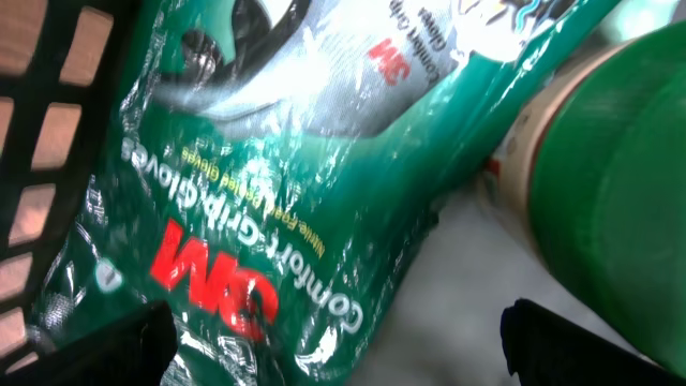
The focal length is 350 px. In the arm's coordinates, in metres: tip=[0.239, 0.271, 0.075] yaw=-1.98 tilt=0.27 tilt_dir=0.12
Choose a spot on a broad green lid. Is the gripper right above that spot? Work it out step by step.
Broad green lid: at (611, 183)
Going straight down, the gripper lands at: (351, 278)
Offset right in the picture ≈ 0.049 m
Offset up in the picture ≈ 0.043 m
Picture right, in the arm's axes = (cos(yaw), sin(yaw)) = (cos(-1.98), sin(-1.98)) = (-0.398, -0.917)
Picture up, in the arm's axes = (-sin(yaw), cos(yaw)) = (0.917, -0.398)
Move = offset right × picture right + offset up × picture up = 0.049 × (-0.398, -0.917) + 0.043 × (0.917, -0.398) = (0.020, -0.062) m
Goal = tip + move = (0.239, 0.271) + (0.020, -0.062) = (0.259, 0.209) m
Distance to move = √(0.020² + (-0.062)²) = 0.065 m
Lined up (within 0.02 m)? 0.065 ≥ 0.02, so no
